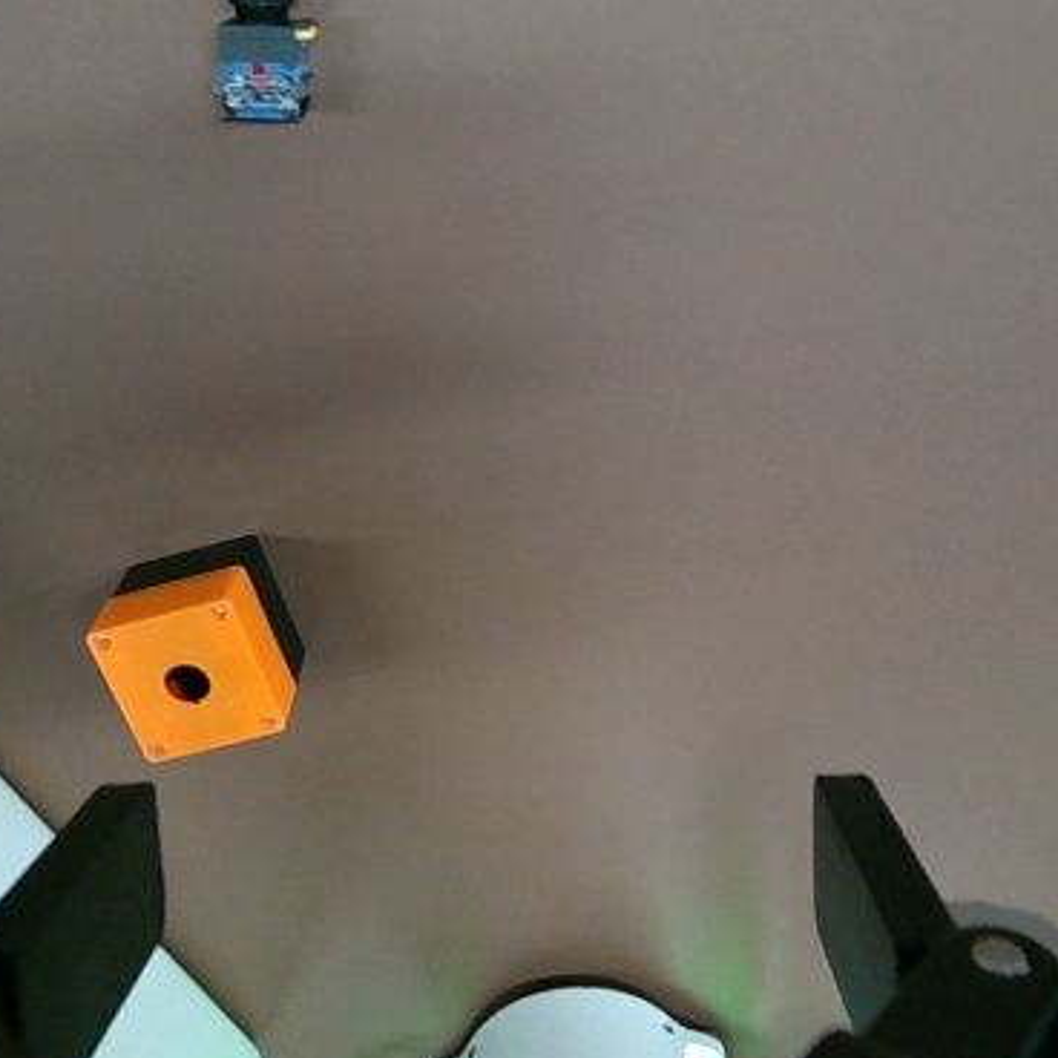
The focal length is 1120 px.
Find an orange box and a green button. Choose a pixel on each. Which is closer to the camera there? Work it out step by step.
Orange box: pixel (191, 648), depth ≈ 52.4 cm
Green button: pixel (263, 24), depth ≈ 46.1 cm
Comparison: 46.1 < 52.4
Closer: green button
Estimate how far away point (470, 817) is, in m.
0.65
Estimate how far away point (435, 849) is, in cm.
65.4
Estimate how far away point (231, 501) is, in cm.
56.5
